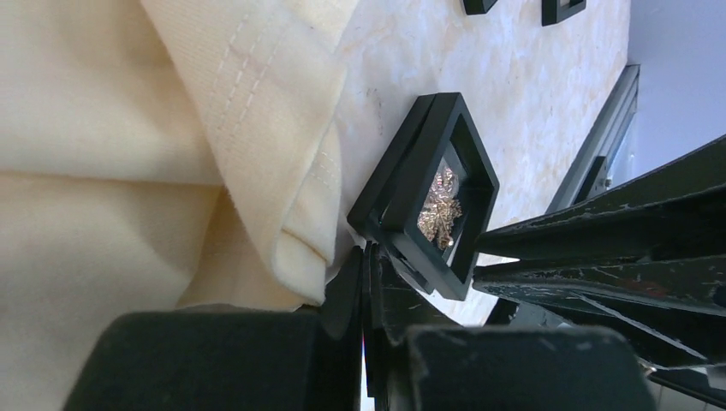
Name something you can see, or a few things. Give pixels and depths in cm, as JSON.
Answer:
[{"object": "garment", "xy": [128, 128], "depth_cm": 6.3}, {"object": "brooch", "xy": [438, 210], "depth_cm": 17.6}]

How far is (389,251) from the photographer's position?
14.8 centimetres

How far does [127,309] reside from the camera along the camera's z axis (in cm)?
7.6

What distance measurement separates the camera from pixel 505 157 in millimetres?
249

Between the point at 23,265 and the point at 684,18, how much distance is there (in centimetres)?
67.6

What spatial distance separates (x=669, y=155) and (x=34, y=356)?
30.60 inches

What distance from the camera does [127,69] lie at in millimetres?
71

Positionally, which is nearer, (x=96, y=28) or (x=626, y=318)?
(x=96, y=28)

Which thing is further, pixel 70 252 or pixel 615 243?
pixel 615 243

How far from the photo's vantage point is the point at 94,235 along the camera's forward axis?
6.8cm

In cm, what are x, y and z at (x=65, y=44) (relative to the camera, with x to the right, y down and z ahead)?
(-5.4, -2.9, 6.5)

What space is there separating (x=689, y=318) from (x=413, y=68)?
0.457 feet

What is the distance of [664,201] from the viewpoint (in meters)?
0.116

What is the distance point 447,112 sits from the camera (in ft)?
0.504

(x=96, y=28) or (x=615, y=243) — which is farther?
(x=615, y=243)

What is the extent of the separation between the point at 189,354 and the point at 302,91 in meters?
0.045

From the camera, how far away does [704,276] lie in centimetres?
10.3

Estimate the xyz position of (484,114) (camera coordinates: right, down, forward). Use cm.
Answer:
(6.8, -5.4, 21.7)
